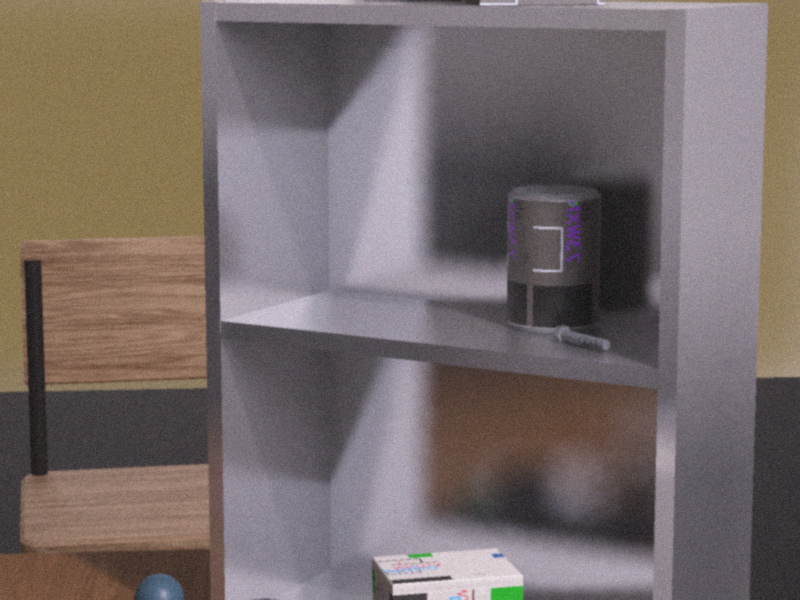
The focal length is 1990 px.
Measured from the camera, the bolt is 5 ft away.
The camera is separated from the can at (553, 257) by 5 ft.
